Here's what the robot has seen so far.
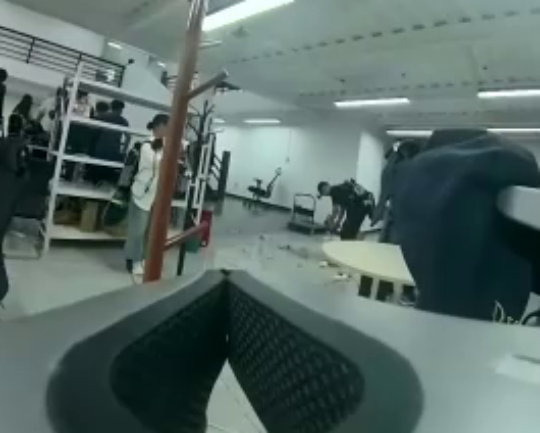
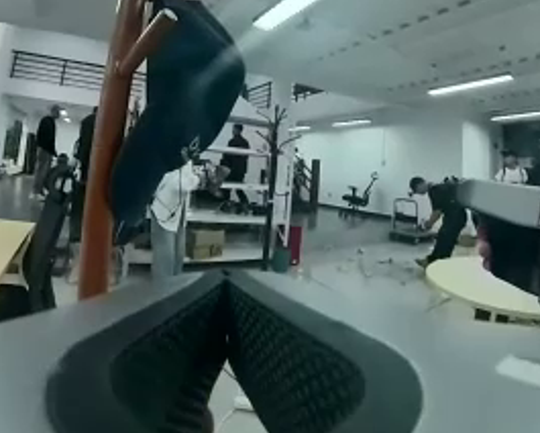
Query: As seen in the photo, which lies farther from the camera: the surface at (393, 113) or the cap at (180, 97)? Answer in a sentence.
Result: Of the surface at (393, 113) and the cap at (180, 97), the camera is farther from the surface at (393, 113).
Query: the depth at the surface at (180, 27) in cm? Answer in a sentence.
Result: Relative to the camera, the surface at (180, 27) sits at a depth of 28 cm.
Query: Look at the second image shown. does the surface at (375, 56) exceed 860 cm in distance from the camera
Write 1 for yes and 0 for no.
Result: 0
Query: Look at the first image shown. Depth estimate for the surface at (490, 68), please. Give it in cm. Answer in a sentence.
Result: The distance between the camera and the surface at (490, 68) comes out to 338 cm.
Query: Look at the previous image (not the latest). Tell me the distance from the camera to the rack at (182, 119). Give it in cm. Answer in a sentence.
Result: In camera coordinates, the rack at (182, 119) has a depth of 52 cm.
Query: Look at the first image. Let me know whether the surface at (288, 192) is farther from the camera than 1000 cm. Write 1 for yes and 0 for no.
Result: 0
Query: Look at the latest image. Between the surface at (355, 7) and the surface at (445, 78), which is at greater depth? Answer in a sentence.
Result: For the surface at (355, 7) versus the surface at (445, 78), the deeper object is the surface at (445, 78).
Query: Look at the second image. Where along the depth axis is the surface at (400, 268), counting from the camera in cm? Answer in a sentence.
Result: The surface at (400, 268) lies at roughly 414 cm from the camera.
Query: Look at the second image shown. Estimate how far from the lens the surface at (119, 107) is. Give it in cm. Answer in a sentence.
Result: Along the camera's viewing axis, the surface at (119, 107) is 28 cm out.
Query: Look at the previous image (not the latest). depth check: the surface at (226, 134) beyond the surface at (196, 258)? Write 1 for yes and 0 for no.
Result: 1
